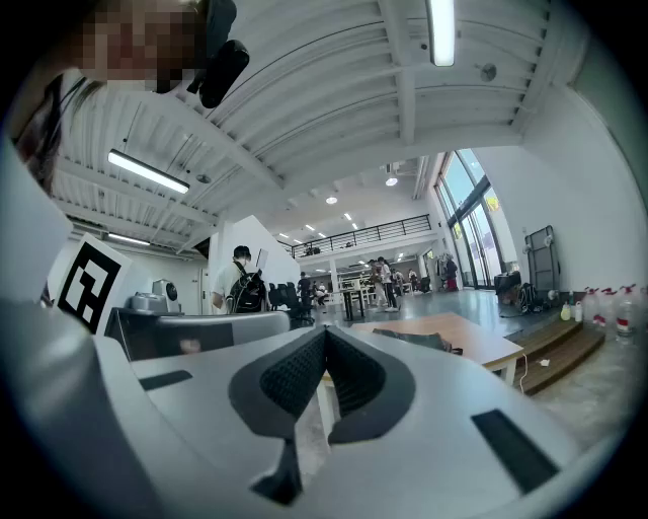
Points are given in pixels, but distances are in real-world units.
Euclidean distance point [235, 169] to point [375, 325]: 2.76 metres
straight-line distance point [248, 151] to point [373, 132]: 1.64 metres
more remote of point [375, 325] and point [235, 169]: point [235, 169]
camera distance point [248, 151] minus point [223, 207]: -1.10 metres
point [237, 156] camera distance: 1.56 metres
